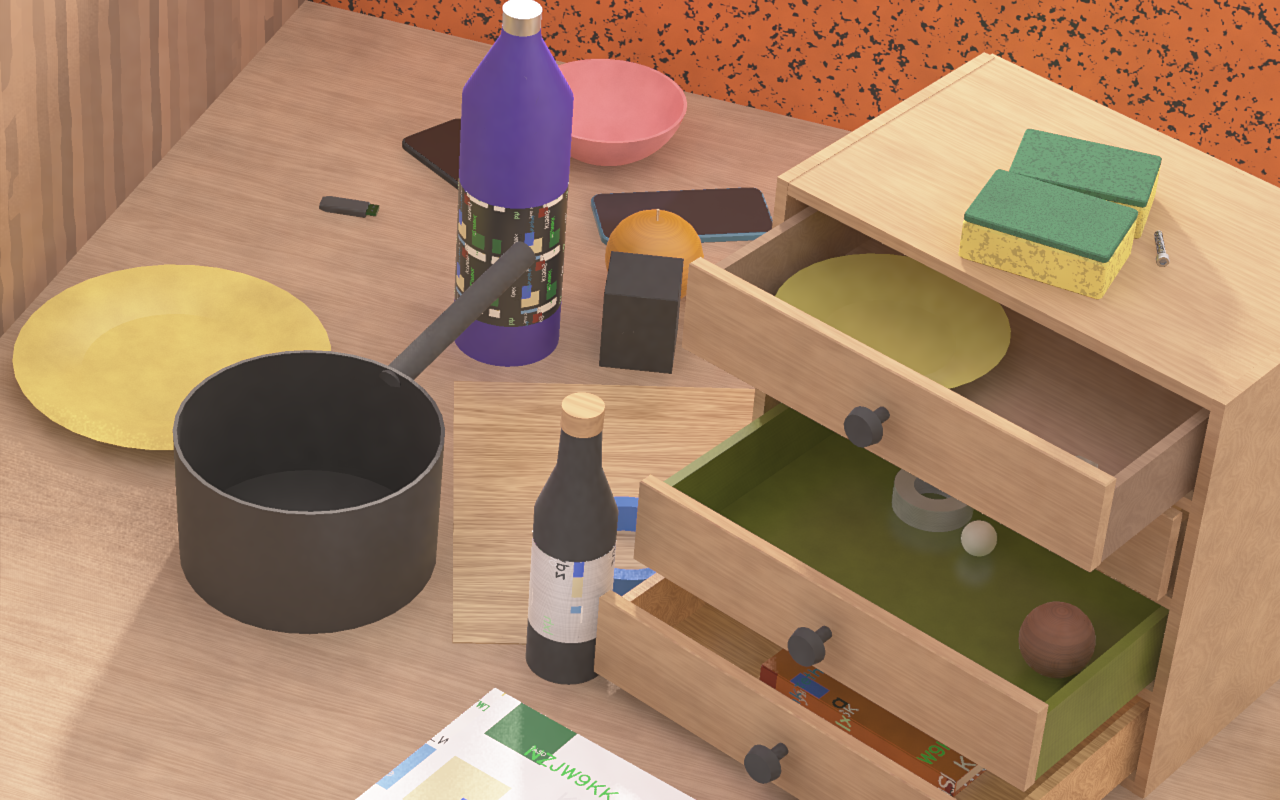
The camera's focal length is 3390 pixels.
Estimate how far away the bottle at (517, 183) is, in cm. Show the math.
Actual size ≈ 8.6 cm
Opposite edges: (459, 180), (568, 186)
Size in pixels = sqrt((568 - 459)^2 + (186 - 180)^2) = 109 px
Distance from the camera = focal length * actual size / size in pixels = 3390 * 8.6 / 109 = 267.5 cm
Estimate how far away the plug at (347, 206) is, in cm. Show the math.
Actual size ≈ 5.0 cm
Opposite edges: (320, 202), (378, 211)
Size in pixels = sqrt((378 - 320)^2 + (211 - 202)^2) = 59 px
Distance from the camera = focal length * actual size / size in pixels = 3390 * 5.0 / 59 = 287.3 cm
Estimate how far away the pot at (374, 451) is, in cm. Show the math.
Actual size ≈ 19.3 cm
Opposite edges: (332, 351), (429, 577)
Size in pixels = sqrt((429 - 332)^2 + (577 - 351)^2) = 246 px
Distance from the camera = focal length * actual size / size in pixels = 3390 * 19.3 / 246 = 266.0 cm
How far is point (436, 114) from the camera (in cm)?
307.4
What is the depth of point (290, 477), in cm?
262.8
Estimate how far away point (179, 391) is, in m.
2.708
